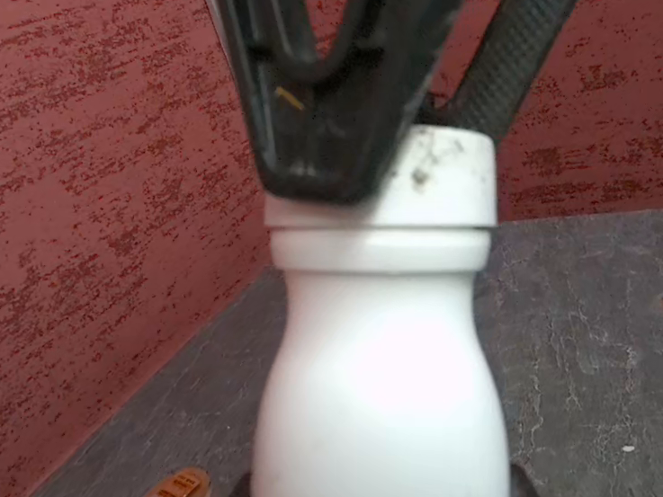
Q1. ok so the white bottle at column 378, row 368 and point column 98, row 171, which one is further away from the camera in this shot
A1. Point column 98, row 171

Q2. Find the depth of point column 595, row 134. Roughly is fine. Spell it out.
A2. Sixty centimetres

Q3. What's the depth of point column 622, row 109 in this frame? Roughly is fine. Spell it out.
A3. Fifty-seven centimetres

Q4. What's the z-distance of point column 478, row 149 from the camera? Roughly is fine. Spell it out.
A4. Seven centimetres

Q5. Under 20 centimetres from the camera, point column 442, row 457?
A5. Yes

